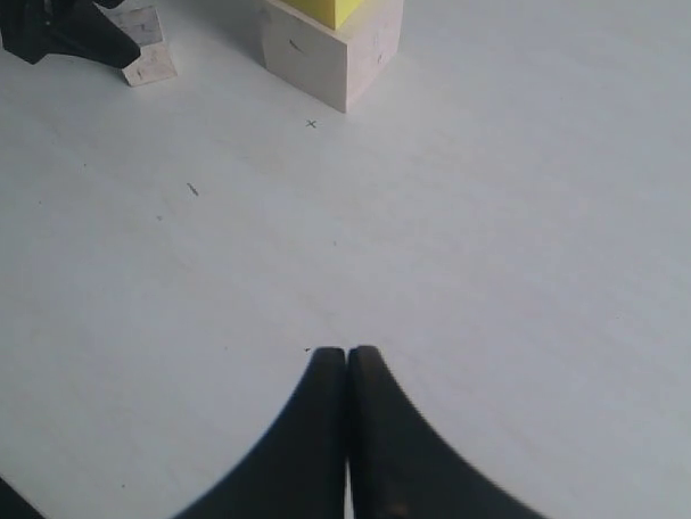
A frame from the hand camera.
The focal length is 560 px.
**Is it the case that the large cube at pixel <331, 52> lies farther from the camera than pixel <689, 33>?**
no

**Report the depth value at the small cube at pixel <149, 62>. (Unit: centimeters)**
44.0 centimeters, roughly.

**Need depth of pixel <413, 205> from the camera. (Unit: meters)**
Pixel <413, 205> sits about 0.419 meters away.

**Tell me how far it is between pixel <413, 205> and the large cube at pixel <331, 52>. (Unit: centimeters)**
Around 12.5 centimeters, point to point.

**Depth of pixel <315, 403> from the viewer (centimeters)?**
About 9.2 centimeters from the camera.

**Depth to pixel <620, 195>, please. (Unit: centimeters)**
Around 42.2 centimeters.

